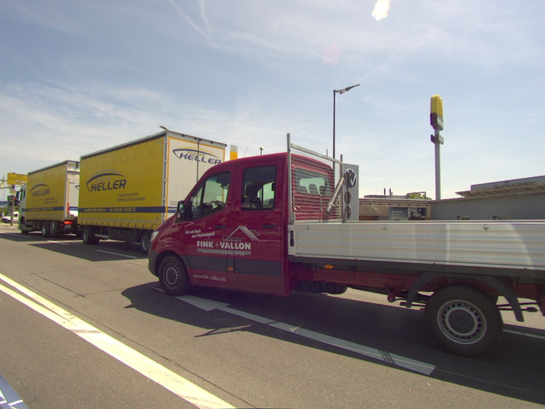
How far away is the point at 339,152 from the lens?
4.84 metres

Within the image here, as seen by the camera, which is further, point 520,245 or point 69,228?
point 69,228

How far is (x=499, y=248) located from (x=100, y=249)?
13.2 m

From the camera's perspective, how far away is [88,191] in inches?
583

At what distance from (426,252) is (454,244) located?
278 millimetres

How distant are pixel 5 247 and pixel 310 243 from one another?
1511 cm

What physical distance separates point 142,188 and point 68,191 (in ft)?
24.4

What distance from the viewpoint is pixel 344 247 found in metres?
4.07

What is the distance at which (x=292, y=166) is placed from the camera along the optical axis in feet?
15.2

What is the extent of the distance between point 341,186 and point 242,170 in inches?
58.2

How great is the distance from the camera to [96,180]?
46.9 ft

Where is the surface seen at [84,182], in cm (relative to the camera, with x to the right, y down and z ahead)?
(-858, -97, 1519)

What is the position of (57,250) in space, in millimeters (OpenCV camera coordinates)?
(-8378, 1730, 12897)

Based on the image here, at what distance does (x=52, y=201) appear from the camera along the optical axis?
18046mm

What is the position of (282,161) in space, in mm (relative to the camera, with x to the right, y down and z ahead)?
(136, -590, 4747)

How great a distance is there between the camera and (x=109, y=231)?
15050 millimetres

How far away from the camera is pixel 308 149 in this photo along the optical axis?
458 cm

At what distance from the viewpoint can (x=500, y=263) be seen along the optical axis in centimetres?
333

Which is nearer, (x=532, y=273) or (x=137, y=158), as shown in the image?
(x=532, y=273)

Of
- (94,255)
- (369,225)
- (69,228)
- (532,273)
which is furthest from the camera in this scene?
(69,228)

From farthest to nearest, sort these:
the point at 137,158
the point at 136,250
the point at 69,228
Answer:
1. the point at 69,228
2. the point at 136,250
3. the point at 137,158

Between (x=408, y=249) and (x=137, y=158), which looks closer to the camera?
(x=408, y=249)

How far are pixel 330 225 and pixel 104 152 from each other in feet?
40.8
